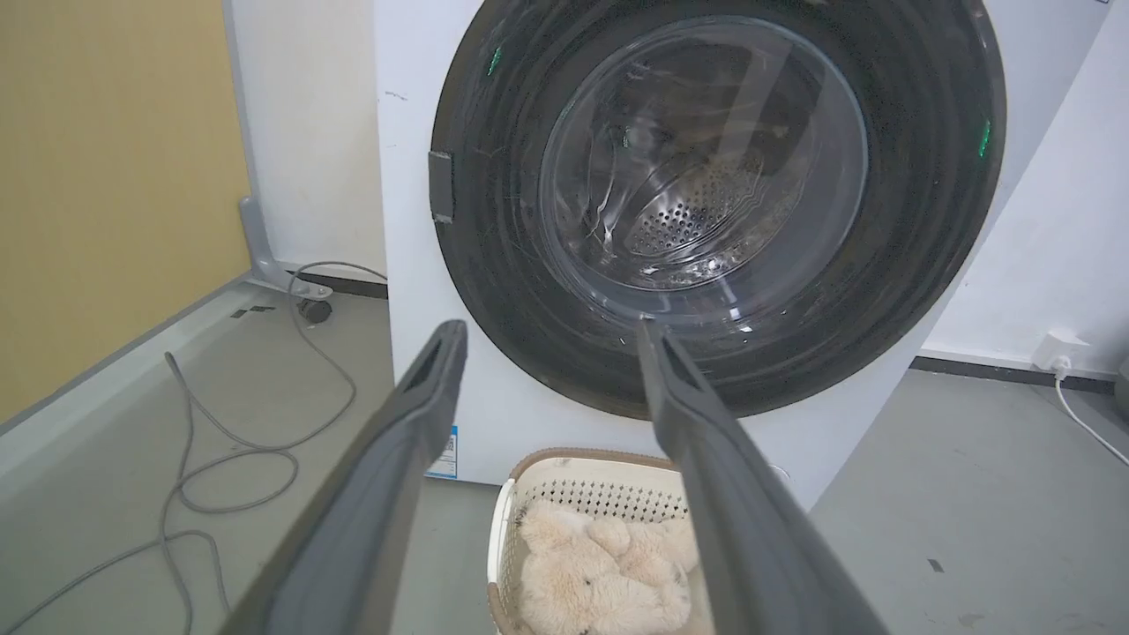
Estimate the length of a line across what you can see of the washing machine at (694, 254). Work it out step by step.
Physical span: about 55.9 cm
Edge pixels: (387, 254), (973, 254)
Apparent span = 973 - 387 = 586 px
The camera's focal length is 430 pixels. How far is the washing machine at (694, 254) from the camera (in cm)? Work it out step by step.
Distance from the camera = focal length * physical span / apparent span = 430 * 55.9 / 586 = 41.0 cm
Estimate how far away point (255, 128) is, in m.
0.927
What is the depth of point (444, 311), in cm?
48.4
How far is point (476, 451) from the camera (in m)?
0.602
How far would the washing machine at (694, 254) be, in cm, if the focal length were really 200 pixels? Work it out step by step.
Distance from the camera = focal length * physical span / apparent span = 200 * 55.9 / 586 = 19.1 cm
